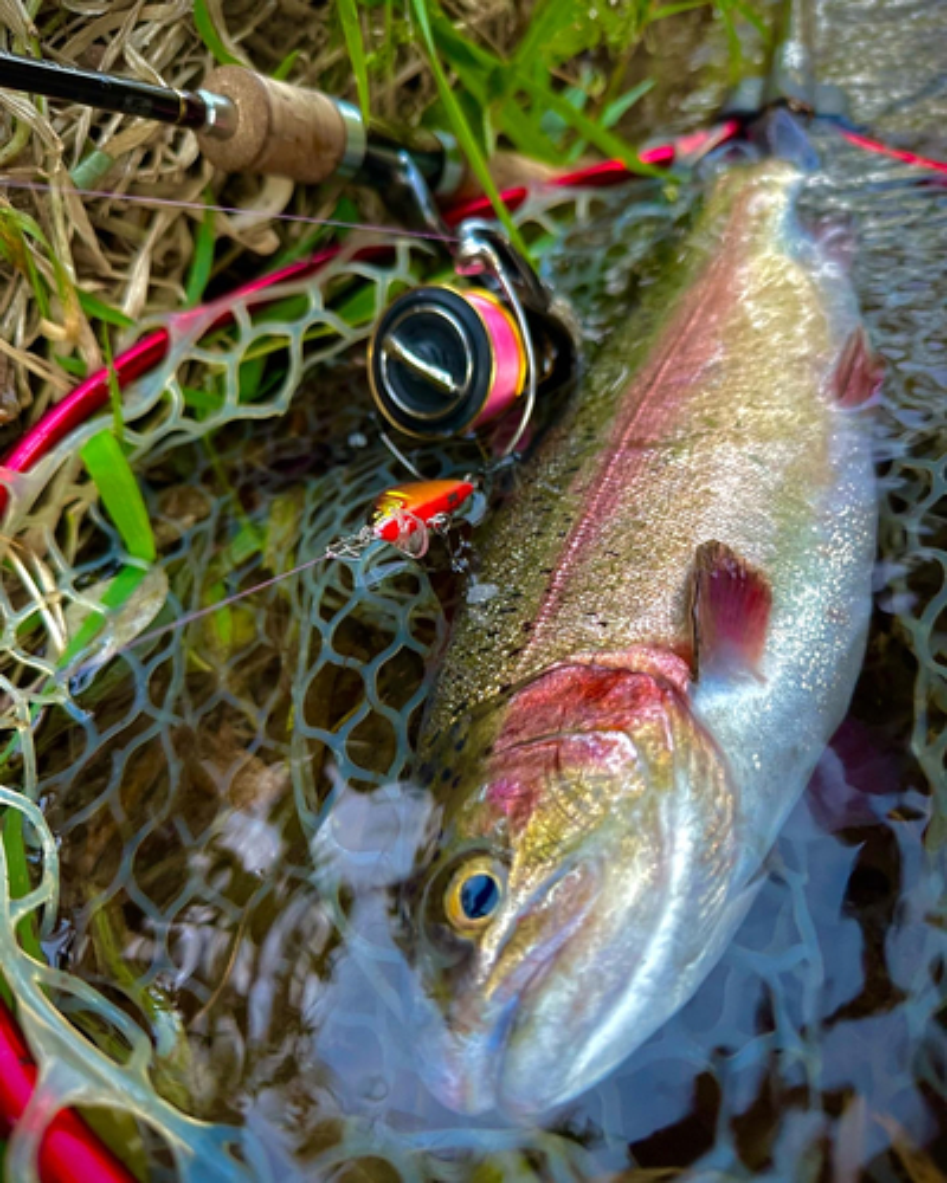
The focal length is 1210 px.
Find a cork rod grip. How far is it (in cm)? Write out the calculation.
Location: (275, 128)
Opposite edges: (204, 86), (342, 154)
Apparent size = sqrt((342 - 204)**2 + (154 - 86)**2) = 154 px
Physical size ~ 5.4 cm
Depth = focal length * physical size / apparent size = 1210 * 5.4 / 154 = 42.4 cm
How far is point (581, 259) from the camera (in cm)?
51.1
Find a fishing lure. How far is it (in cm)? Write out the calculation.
Location: (417, 512)
Opposite edges: (372, 535), (472, 483)
Apparent size = sqrt((472 - 372)**2 + (535 - 483)**2) = 113 px
Physical size ~ 3.6 cm
Depth = focal length * physical size / apparent size = 1210 * 3.6 / 113 = 38.5 cm
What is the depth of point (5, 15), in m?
0.409
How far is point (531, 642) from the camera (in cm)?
35.0
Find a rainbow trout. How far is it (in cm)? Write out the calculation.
Location: (647, 666)
Opposite edges: (498, 1106), (796, 169)
Apparent size = sqrt((796 - 498)**2 + (1106 - 169)**2) = 983 px
Physical size ~ 27.9 cm
Depth = focal length * physical size / apparent size = 1210 * 27.9 / 983 = 34.3 cm
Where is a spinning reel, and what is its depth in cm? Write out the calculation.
Location: (467, 332)
Opposite edges: (406, 154), (503, 455)
Apparent size = sqrt((503 - 406)**2 + (455 - 154)**2) = 316 px
Physical size ~ 10.8 cm
Depth = focal length * physical size / apparent size = 1210 * 10.8 / 316 = 41.4 cm
